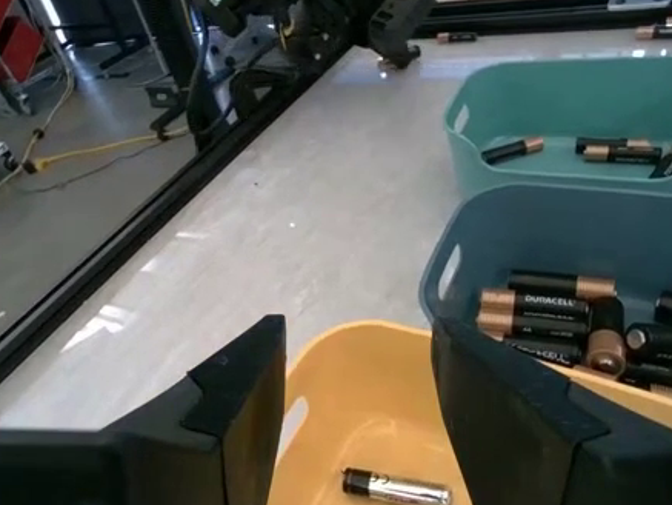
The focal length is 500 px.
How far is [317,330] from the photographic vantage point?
0.955ft

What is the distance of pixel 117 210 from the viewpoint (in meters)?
2.231

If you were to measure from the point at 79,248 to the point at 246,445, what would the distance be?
2263 mm

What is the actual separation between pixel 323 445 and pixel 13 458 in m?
0.198

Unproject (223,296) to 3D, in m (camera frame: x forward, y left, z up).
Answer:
(0.329, 0.075, -0.029)

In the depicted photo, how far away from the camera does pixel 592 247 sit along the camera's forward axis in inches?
10.03

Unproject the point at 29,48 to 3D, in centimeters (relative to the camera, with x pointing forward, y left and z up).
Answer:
(348.2, 225.0, 150.0)

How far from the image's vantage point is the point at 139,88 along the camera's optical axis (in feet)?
11.513

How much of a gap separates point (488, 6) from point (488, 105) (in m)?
0.293

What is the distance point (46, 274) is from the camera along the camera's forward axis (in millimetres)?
1954

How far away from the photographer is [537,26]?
54.2 centimetres

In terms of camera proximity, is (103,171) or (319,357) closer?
(319,357)

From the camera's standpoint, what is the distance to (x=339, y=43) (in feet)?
2.020

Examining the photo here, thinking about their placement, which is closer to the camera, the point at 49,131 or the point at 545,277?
the point at 545,277

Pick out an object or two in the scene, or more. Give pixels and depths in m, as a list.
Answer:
- blue tray (459, 264): 0.254 m
- orange tray (359, 434): 0.231 m
- silvery battery (397, 491): 0.208 m

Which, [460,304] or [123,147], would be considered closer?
[460,304]

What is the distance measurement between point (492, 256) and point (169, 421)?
23.4 centimetres

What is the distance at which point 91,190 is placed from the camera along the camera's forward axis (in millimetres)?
2448
